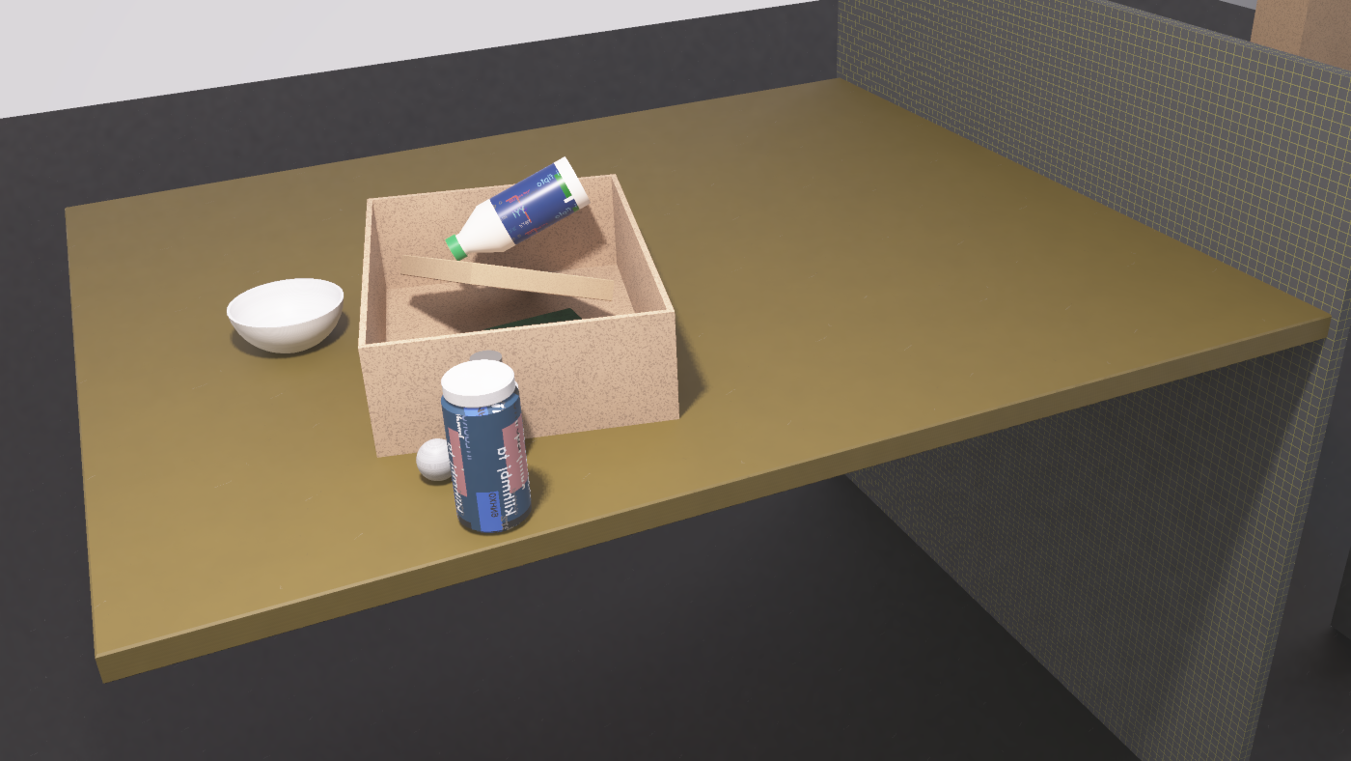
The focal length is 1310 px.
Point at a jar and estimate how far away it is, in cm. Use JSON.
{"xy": [485, 445], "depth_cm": 111.1}
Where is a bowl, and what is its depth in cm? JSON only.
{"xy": [287, 310], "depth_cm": 154.0}
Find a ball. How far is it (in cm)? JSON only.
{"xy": [434, 460], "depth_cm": 121.5}
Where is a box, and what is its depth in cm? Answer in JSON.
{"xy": [507, 277], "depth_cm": 136.6}
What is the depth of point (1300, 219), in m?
1.479
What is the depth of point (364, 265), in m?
1.394
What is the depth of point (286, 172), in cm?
202.6
